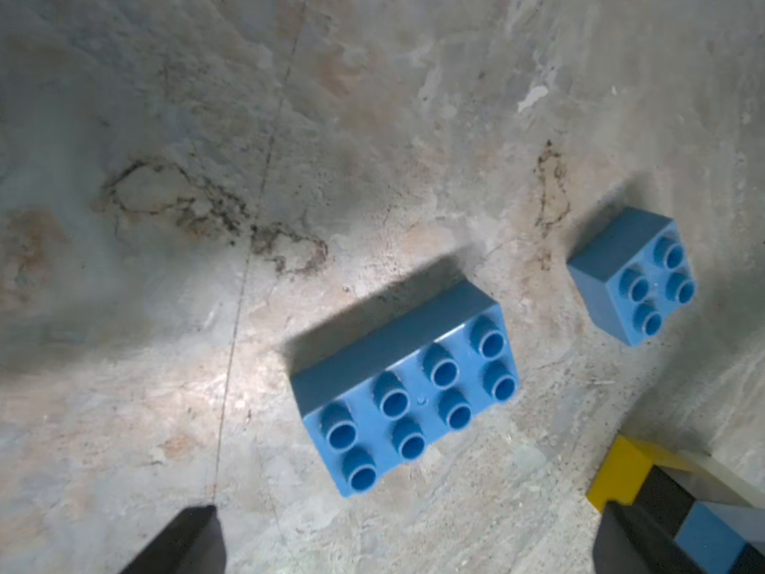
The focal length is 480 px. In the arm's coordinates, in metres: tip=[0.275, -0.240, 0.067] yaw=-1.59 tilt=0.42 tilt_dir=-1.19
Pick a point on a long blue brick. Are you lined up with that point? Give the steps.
Long blue brick: pixel (405, 388)
Where the gripper would land: (353, 415)
Error right in the picture ≈ 0.015 m
Error up in the picture ≈ 0.005 m
Picture right, in the arm's axes = (cos(yaw), sin(yaw)) = (cos(-1.59), sin(-1.59)) = (-0.019, -1.000)
Picture up, in the arm's axes = (-sin(yaw), cos(yaw)) = (1.000, -0.019)
Move = error right × picture right + error up × picture up = 0.015 × (-0.019, -1.000) + 0.005 × (1.000, -0.019) = (0.005, -0.015) m
Goal = tip + move = (0.275, -0.240) + (0.005, -0.015) = (0.280, -0.255) m
Length of the move = √(0.005² + (-0.015)²) = 0.016 m
Lined up (within 0.02 m)? 0.016 < 0.02, so yes
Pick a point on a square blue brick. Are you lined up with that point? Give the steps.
Square blue brick: pixel (632, 273)
Where the gripper would land: (353, 415)
Error right in the picture ≈ 0.095 m
Error up in the picture ≈ 0.026 m
Picture right, in the arm's axes = (cos(yaw), sin(yaw)) = (cos(-1.59), sin(-1.59)) = (-0.019, -1.000)
Picture up, in the arm's axes = (-sin(yaw), cos(yaw)) = (1.000, -0.019)
Move = error right × picture right + error up × picture up = 0.095 × (-0.019, -1.000) + 0.026 × (1.000, -0.019) = (0.024, -0.095) m
Goal = tip + move = (0.275, -0.240) + (0.024, -0.095) = (0.299, -0.335) m
Length of the move = √(0.024² + (-0.095)²) = 0.098 m
Lined up (within 0.02 m)? 0.098 ≥ 0.02, so no
